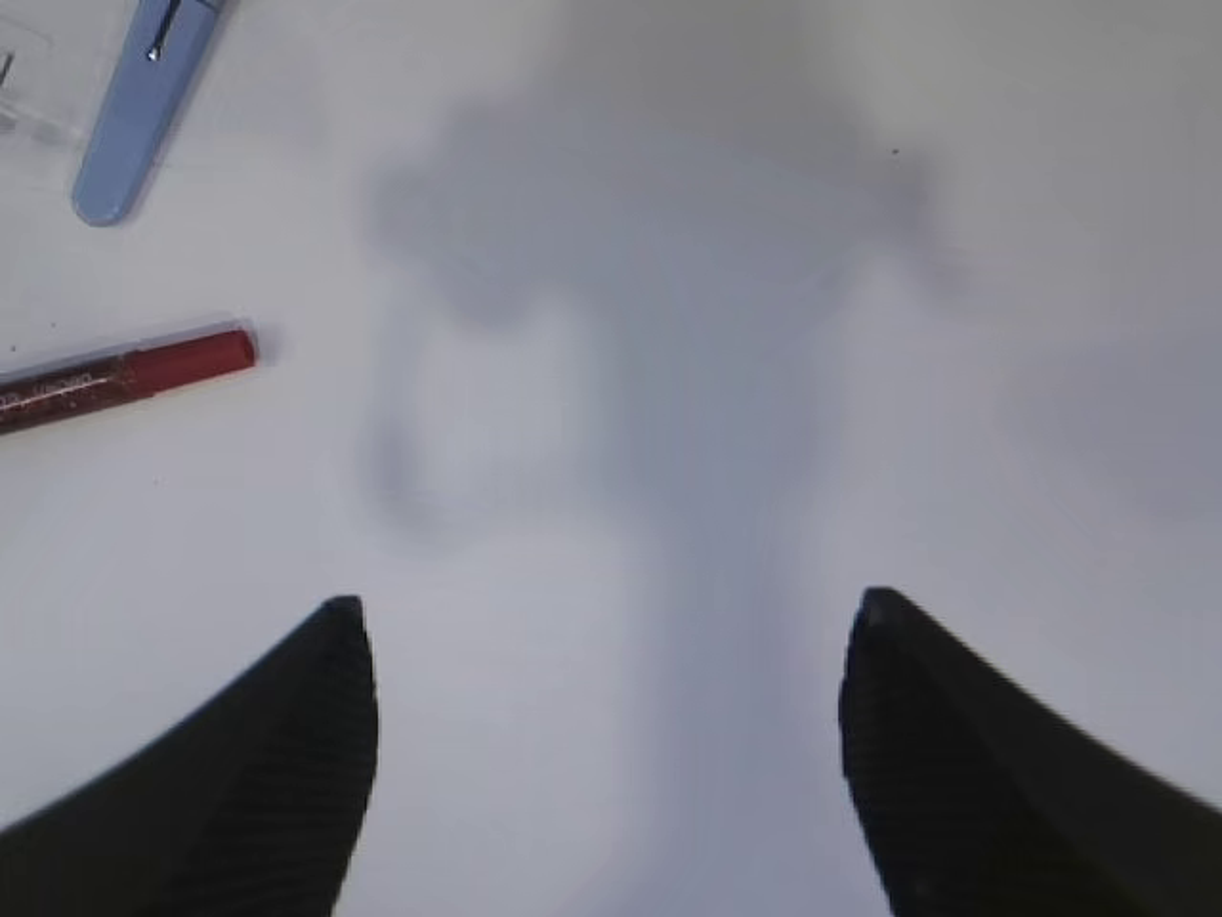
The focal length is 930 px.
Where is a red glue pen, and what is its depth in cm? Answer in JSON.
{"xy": [126, 375], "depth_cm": 26.4}
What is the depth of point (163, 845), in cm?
6.8
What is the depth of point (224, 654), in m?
0.286
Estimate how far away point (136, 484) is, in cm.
27.9
